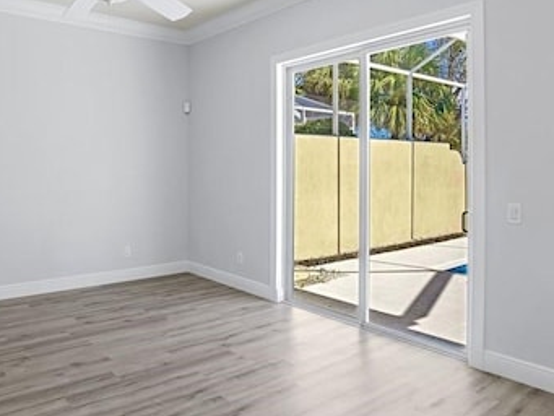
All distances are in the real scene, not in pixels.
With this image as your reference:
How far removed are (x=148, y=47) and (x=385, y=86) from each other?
284cm

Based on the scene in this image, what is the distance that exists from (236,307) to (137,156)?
2107mm

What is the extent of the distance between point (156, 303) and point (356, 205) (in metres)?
2.07

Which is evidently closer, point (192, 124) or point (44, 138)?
point (44, 138)

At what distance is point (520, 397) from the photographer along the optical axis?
3010mm

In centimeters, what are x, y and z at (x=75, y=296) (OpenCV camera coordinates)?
(-204, 89, 456)

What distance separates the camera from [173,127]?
18.2ft

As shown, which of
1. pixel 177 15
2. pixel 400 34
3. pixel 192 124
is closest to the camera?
pixel 177 15

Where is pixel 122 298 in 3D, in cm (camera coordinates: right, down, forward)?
(-155, 89, 459)

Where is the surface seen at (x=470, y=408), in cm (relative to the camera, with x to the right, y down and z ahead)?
(101, 107, 283)

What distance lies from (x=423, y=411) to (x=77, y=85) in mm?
4226

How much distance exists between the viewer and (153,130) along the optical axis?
538cm

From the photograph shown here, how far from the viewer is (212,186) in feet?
17.8

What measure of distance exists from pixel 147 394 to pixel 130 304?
1.76m

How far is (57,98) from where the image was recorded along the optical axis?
4573 mm

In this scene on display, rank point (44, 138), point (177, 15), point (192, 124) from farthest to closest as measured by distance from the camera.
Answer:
point (192, 124) → point (44, 138) → point (177, 15)

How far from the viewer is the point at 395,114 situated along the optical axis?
3.95 meters

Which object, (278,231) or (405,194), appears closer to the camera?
(405,194)

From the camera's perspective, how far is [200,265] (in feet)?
18.5

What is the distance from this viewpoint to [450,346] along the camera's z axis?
367cm

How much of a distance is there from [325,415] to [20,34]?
14.0 ft

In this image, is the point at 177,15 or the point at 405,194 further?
the point at 405,194

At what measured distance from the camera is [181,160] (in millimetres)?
5665
